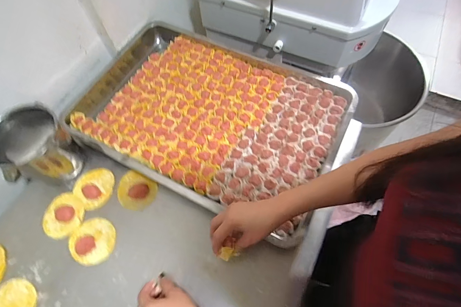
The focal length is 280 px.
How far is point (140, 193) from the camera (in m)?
0.578
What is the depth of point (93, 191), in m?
0.586
